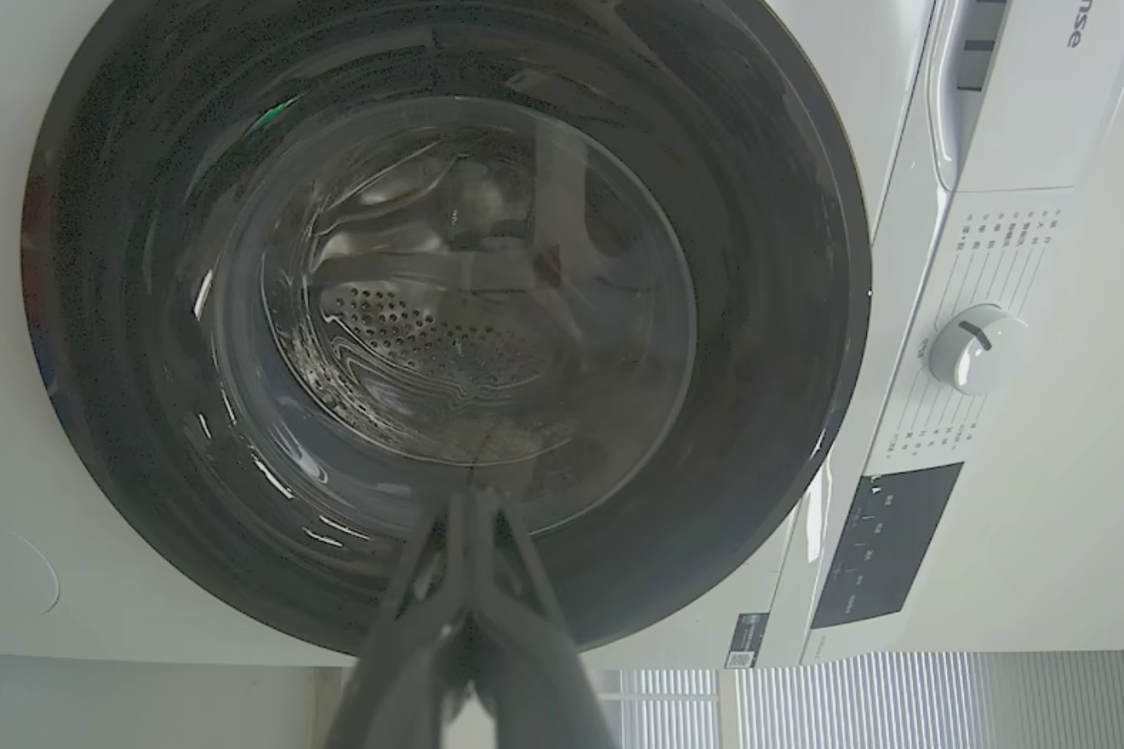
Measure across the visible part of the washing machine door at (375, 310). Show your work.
True span ≈ 49.4 cm
Opposite edges: (27, 310), (867, 310)
Span in the image = 867 − 27 = 840 px
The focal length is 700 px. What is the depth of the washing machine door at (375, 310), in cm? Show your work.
Distance from the camera = focal length × true span / span in the image = 700 × 49.4 / 840 = 41.2 cm
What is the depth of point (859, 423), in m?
0.496
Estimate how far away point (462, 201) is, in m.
0.446
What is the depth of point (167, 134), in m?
0.370
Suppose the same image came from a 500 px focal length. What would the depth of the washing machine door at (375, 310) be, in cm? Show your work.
Distance from the camera = focal length × true span / span in the image = 500 × 49.4 / 840 = 29.4 cm
